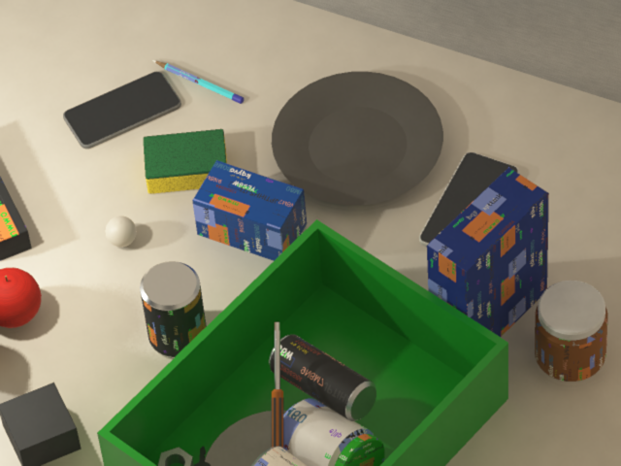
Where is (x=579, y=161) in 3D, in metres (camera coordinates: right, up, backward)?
(0.350, 0.093, -3.757)

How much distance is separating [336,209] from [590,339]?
0.423 metres

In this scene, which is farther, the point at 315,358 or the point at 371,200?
the point at 371,200

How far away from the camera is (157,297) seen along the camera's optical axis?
11.571ft

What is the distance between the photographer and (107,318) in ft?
11.967

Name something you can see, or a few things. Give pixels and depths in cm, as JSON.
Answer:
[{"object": "pencil", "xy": [201, 82], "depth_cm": 386.2}, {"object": "plate", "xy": [357, 138], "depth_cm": 379.6}]

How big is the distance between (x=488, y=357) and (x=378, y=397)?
0.180m

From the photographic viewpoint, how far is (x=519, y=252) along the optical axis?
11.488ft

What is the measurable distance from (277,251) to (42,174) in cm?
35.1

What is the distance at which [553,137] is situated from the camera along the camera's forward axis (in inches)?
148.98

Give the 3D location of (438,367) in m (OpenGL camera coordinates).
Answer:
(0.158, -0.166, -3.572)

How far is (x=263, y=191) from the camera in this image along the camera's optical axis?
3.663 metres

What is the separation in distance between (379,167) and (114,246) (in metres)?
0.361

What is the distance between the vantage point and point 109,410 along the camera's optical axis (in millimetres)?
3564

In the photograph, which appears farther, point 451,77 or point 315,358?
point 451,77

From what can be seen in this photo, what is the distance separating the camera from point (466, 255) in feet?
11.233

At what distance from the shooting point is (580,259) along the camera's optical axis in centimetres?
366.2
